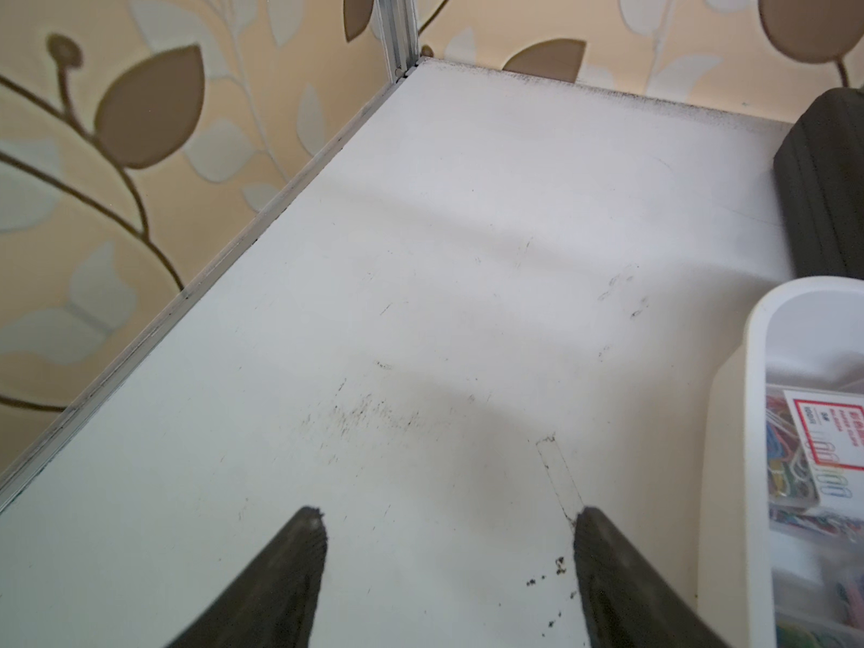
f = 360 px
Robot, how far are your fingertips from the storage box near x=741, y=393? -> 14.3 cm.
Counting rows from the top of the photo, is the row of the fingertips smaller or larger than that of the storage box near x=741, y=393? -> Larger.
